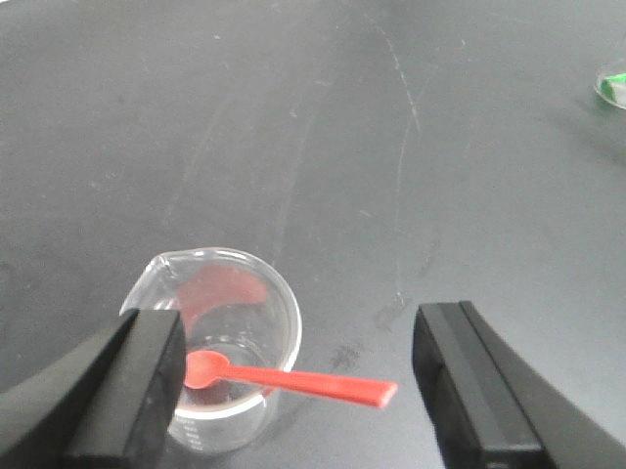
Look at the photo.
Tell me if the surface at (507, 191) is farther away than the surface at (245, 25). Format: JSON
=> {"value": false}
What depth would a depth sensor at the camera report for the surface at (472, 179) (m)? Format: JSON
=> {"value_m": 0.307}
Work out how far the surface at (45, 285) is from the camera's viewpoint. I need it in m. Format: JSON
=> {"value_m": 0.241}
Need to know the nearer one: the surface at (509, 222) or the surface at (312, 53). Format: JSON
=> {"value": "surface at (509, 222)"}
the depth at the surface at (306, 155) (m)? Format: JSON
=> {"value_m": 0.307}
